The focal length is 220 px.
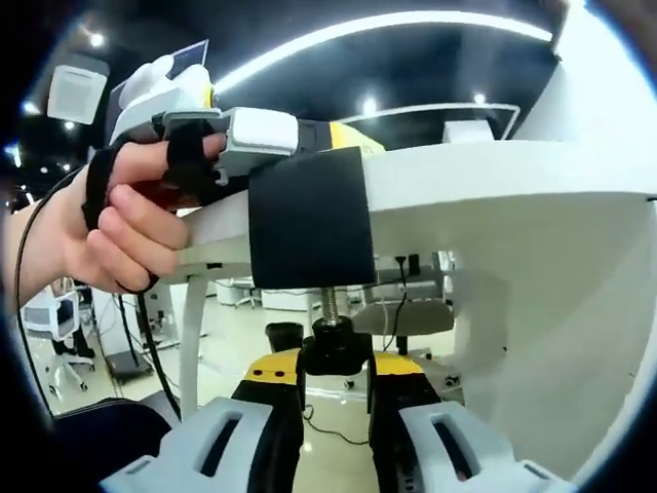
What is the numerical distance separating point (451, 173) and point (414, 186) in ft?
0.05

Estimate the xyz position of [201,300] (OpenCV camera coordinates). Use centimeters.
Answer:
(-38.3, 14.8, 50.9)

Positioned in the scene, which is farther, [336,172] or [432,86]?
[432,86]

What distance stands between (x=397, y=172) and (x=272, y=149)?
5.3cm

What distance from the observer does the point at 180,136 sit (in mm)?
70

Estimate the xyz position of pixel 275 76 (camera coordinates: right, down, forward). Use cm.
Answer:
(-77.1, -209.7, 197.4)

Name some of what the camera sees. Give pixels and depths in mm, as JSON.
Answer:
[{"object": "black knob", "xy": [334, 351], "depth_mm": 97}]

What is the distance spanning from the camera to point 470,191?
0.07 m

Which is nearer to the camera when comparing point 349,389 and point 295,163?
point 295,163

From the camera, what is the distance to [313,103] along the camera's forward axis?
8.391 ft

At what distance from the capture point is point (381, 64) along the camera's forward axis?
1.90 m

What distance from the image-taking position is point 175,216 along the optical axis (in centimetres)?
10.1

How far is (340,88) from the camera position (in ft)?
7.65

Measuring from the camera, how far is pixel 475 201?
0.07 metres

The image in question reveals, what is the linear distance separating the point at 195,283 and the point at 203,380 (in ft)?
3.39

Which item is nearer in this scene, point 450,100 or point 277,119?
point 277,119

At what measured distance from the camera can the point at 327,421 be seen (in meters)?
0.73

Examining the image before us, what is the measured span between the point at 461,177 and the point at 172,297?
7.673 feet
